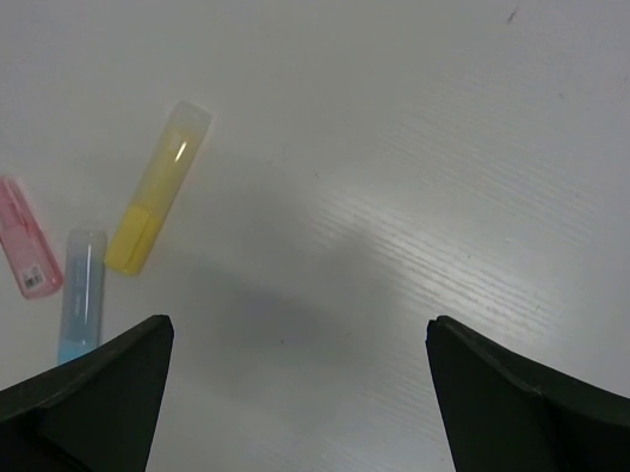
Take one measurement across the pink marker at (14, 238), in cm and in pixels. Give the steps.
Real span ≈ 2.6 cm
Endpoints: (1, 245), (39, 228)
Span in pixels = sqrt((39 - 1)^2 + (245 - 228)^2) = 42 px
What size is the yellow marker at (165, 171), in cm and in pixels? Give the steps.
Real span ≈ 11.5 cm
Endpoints: (119, 270), (196, 106)
Span in pixels = sqrt((196 - 119)^2 + (270 - 106)^2) = 181 px
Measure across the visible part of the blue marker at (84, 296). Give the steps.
Real span ≈ 2.4 cm
Endpoints: (64, 295), (102, 298)
Span in pixels = sqrt((102 - 64)^2 + (298 - 295)^2) = 38 px
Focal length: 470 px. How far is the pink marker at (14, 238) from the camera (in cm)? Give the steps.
Depth = focal length * real span / span in pixels = 470 * 2.6 / 42 = 29.1 cm
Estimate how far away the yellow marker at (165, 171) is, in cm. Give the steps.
Depth = focal length * real span / span in pixels = 470 * 11.5 / 181 = 29.9 cm
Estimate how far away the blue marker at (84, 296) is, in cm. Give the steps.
Depth = focal length * real span / span in pixels = 470 * 2.4 / 38 = 29.7 cm
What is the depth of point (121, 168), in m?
0.31
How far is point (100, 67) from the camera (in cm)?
30.7
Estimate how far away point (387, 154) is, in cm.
29.0
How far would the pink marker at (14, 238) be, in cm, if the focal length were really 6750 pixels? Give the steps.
Depth = focal length * real span / span in pixels = 6750 * 2.6 / 42 = 417.9 cm
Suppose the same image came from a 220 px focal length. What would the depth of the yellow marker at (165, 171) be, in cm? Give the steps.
Depth = focal length * real span / span in pixels = 220 * 11.5 / 181 = 14.0 cm
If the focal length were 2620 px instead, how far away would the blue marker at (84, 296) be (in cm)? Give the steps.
Depth = focal length * real span / span in pixels = 2620 * 2.4 / 38 = 165.5 cm
